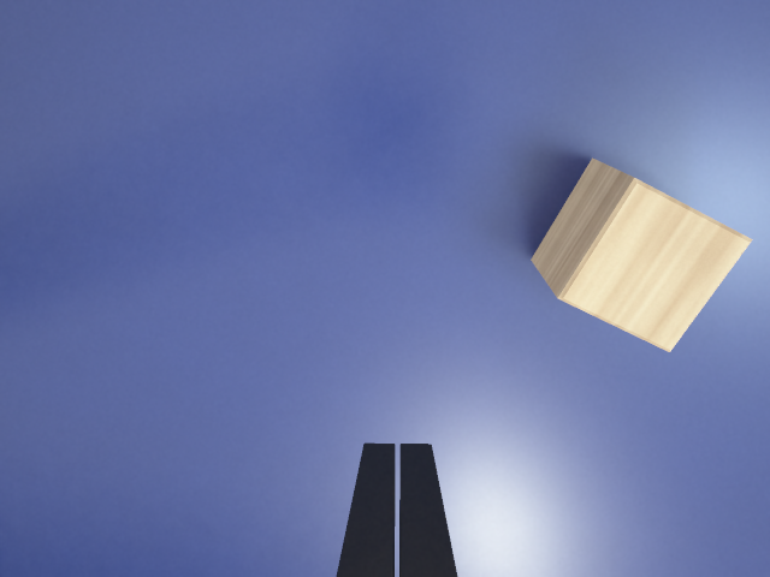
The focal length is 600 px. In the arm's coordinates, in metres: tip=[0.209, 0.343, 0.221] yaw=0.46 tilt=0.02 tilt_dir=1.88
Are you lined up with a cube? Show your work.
Cube: at (635, 255)
Spot straight below the gripper: (397, 234)
Error right in the picture ≈ 0.081 m
Error up in the picture ≈ 0.006 m, ignoring height (the point only appears below the landing spot because of the viewpoint)
Picture right, in the arm's axes = (cos(yaw), sin(yaw)) = (cos(0.46), sin(0.46)) = (0.896, 0.444)
Picture up, in the arm's axes = (-sin(yaw), cos(yaw)) = (-0.444, 0.896)
Move = error right * picture right + error up * picture up = 0.081 * (0.896, 0.444) + 0.006 * (-0.444, 0.896) = (0.070, 0.041) m
Target = tip + move = (0.209, 0.343) + (0.070, 0.041) = (0.279, 0.384) m
Distance to move = sqrt(0.070^2 + 0.041^2) = 0.081 m
Lined up (within 0.02 m)? 0.081 >= 0.02, so no
